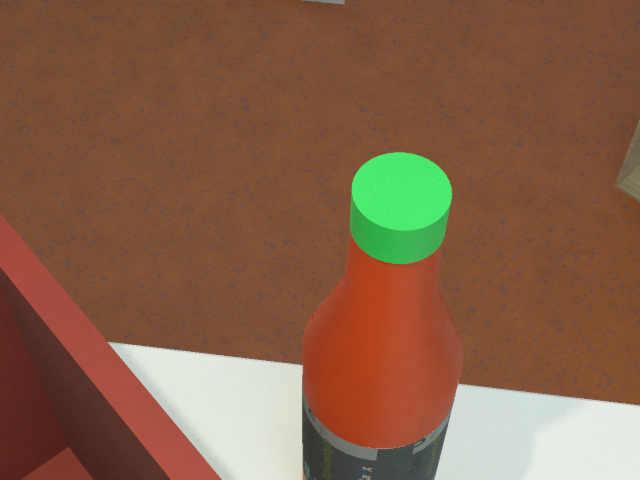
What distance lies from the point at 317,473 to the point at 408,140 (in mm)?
1427

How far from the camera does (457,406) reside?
52.8cm

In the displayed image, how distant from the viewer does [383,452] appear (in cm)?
39.2

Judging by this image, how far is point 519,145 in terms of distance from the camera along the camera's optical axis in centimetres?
182.4

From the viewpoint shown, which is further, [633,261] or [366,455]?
[633,261]

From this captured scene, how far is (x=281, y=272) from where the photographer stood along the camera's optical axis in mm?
1661

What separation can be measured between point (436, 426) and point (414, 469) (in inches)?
1.18

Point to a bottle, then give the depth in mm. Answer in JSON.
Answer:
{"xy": [384, 335], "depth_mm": 349}

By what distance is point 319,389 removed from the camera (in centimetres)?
37.7

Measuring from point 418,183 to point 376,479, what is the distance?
148mm

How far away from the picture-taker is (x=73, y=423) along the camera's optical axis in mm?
444

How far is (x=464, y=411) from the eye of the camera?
0.527 meters

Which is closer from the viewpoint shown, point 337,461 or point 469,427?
point 337,461

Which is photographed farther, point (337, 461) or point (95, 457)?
point (95, 457)

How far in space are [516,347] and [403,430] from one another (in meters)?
1.239

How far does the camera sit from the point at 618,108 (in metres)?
1.879

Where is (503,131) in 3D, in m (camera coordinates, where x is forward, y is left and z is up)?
(1.843, -0.323, 0.191)

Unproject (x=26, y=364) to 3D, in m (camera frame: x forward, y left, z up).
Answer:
(0.440, 0.123, -0.052)
